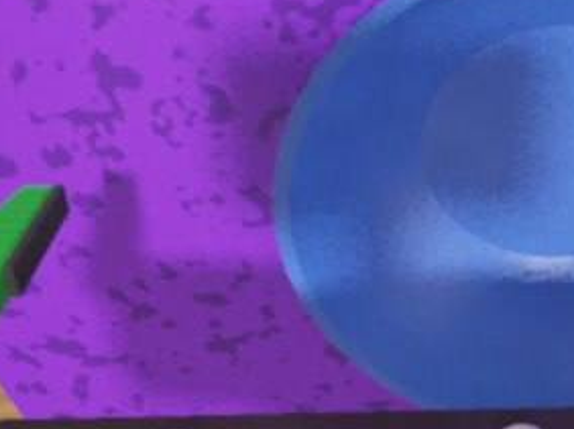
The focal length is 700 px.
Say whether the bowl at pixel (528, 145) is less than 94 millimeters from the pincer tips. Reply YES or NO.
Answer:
YES
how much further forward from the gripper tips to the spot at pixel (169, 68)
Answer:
0.036 meters
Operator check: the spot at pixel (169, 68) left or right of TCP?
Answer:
Left
